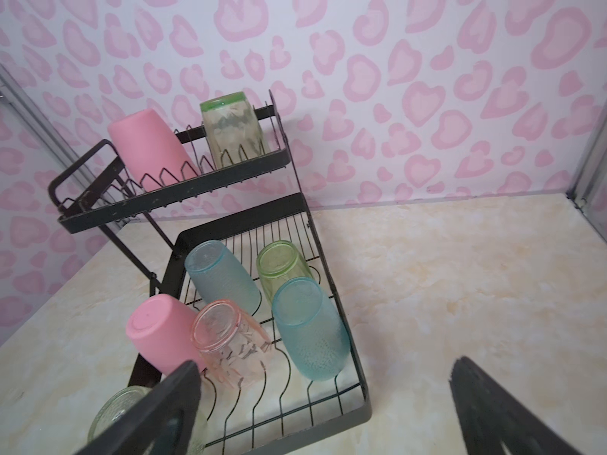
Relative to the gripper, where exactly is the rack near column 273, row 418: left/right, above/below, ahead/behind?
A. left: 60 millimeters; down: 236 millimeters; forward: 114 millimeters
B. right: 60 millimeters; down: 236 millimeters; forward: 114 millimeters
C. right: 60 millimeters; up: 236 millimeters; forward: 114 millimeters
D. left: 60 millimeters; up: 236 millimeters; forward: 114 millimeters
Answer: A
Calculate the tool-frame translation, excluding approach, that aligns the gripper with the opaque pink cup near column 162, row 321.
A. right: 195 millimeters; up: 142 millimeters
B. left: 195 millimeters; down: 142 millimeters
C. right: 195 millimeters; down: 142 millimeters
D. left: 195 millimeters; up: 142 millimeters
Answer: B
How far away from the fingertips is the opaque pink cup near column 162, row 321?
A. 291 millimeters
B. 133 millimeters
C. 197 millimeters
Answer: A
